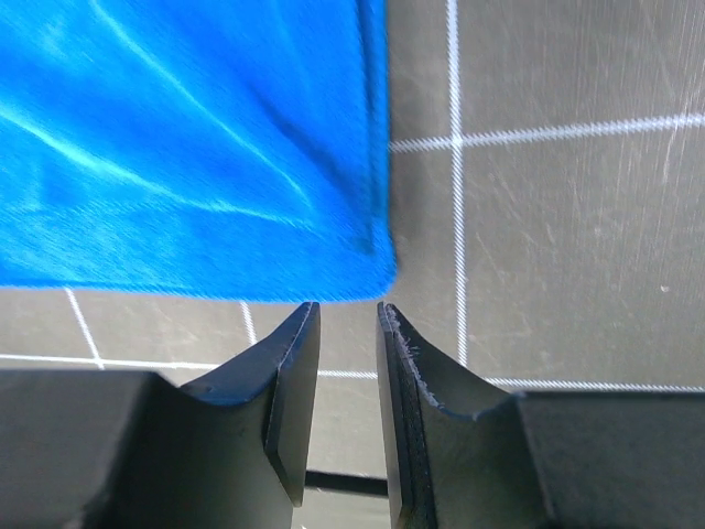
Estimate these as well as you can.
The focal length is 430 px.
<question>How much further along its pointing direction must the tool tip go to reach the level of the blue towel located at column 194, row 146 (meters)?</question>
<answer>0.067 meters</answer>
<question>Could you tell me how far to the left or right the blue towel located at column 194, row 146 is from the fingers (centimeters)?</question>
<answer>6.3 centimeters left</answer>
